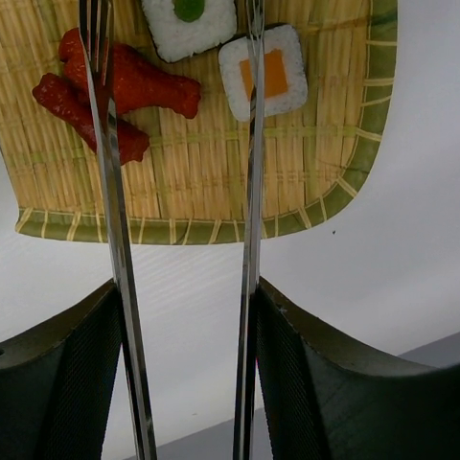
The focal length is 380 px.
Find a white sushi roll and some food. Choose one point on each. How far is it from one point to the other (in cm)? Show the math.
White sushi roll: at (187, 28), depth ~ 17.1 cm
Food: at (142, 85), depth ~ 18.1 cm
Difference in the image plane ~ 3.1 cm
Depth difference = 18.1 - 17.1 = 1.0 cm
Distance = sqrt(difference in the image plane**2 + depth difference**2) = sqrt(3.1**2 + 1.0**2) = 3.3 cm
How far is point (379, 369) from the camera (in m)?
0.06
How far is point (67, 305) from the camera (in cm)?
28.5
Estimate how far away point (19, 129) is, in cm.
19.8
